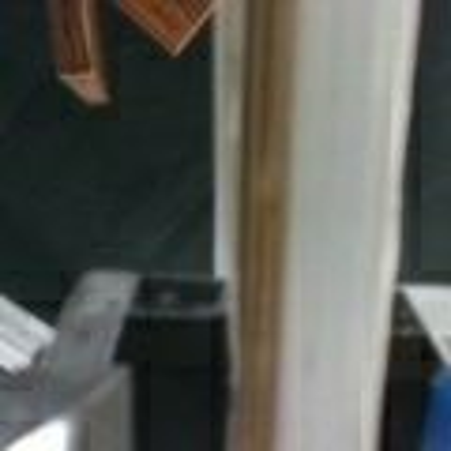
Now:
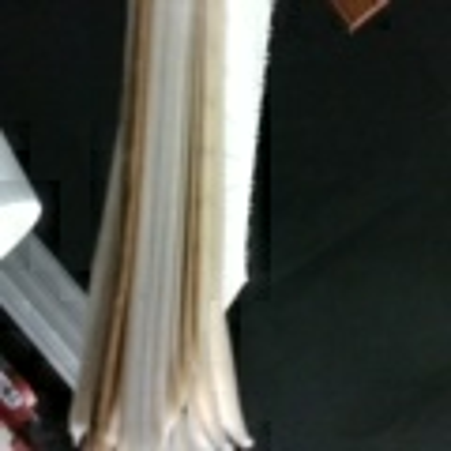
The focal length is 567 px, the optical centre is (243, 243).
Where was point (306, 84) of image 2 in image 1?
[143, 78]
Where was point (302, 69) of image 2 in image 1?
[137, 66]
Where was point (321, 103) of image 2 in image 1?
[160, 91]
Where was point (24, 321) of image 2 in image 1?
out of view
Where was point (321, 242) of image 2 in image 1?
[188, 205]
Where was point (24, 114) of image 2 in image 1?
out of view
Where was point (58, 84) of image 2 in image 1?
out of view
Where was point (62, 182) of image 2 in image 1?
out of view
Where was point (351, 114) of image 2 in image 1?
[186, 96]
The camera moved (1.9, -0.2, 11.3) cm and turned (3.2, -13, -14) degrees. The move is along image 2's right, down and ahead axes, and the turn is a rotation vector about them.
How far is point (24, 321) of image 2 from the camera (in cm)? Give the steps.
Same point in image 1: out of view, so can't triangulate
Estimated depth ~ 45.3 cm
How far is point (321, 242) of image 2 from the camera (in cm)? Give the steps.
Same point in image 1: (188, 205)
Lens distortion: small
Without the rotation = (188, 205) rotated by (-3.2, 13, 14) degrees = (323, 240)
Shift in x = 323 - 321 = 2 px, too small to triangulate
Estimated depth ~ 58.3 cm
